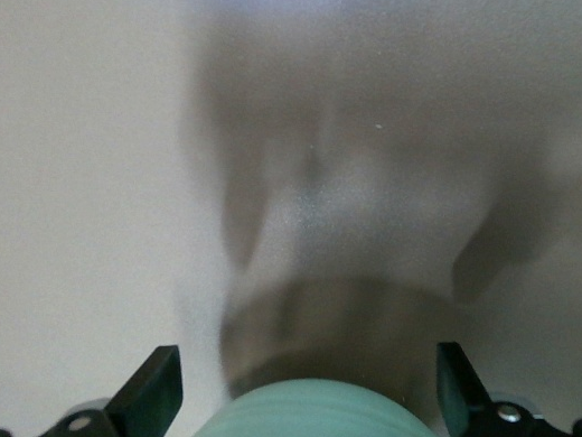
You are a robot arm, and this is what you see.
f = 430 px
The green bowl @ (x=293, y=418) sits 25 mm from the gripper's fingertips.
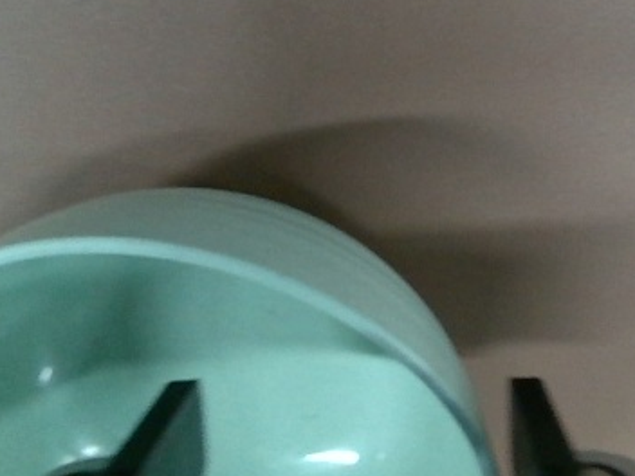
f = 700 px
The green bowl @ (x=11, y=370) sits 85 mm from the gripper's fingertips.
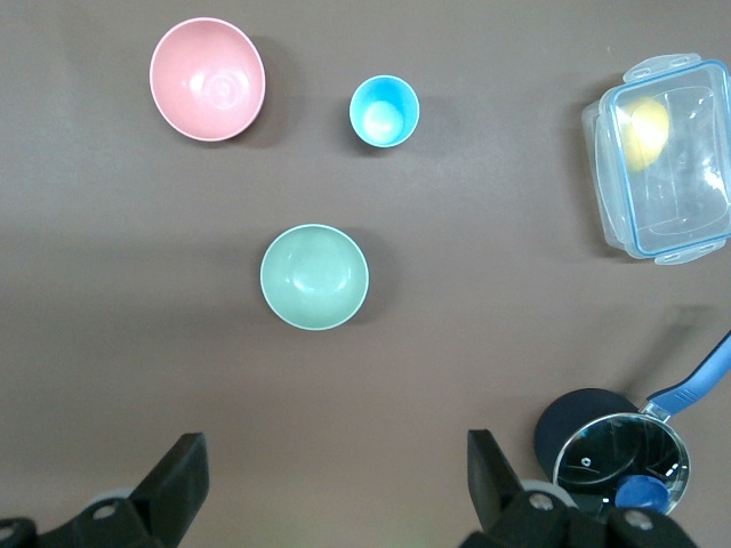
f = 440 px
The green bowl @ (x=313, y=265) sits 436 mm from the gripper's fingertips.
